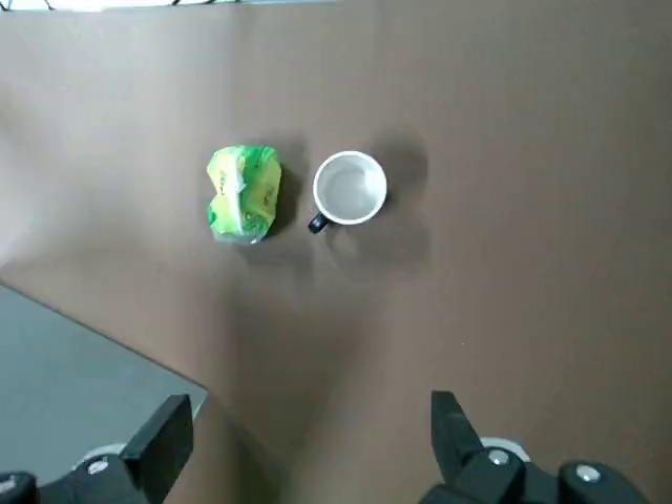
<question>Estimate how far from the lens the spot at pixel <512, 243> is. Answer in inches.</question>
<answer>24.2 inches</answer>
<question>How far would I have to move to get from the spot at pixel <210, 166> to the spot at pixel <33, 252> in a straight line, in inches?</question>
<answer>12.9 inches</answer>
<question>how far away is the spot at pixel <323, 270> from the camera in this shot
Answer in inches.</question>
<answer>24.5 inches</answer>
<question>dist the spot at pixel <237, 116> to the spot at pixel <323, 270>, in inches?</question>
<answer>10.5 inches</answer>
